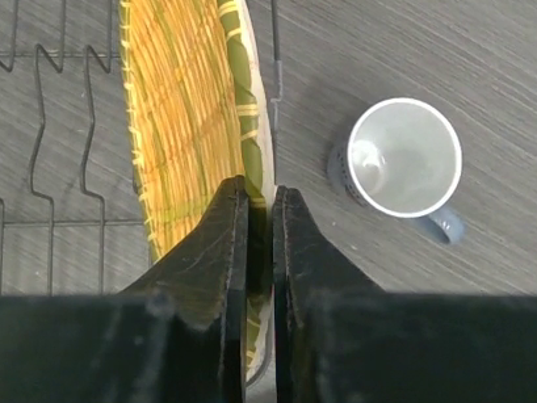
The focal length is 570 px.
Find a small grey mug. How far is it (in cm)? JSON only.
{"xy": [395, 162], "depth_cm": 39.0}
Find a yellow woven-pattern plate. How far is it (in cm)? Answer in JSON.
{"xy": [198, 122], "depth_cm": 19.9}
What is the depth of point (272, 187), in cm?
13.0
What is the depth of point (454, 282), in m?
0.407
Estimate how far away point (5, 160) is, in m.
0.375
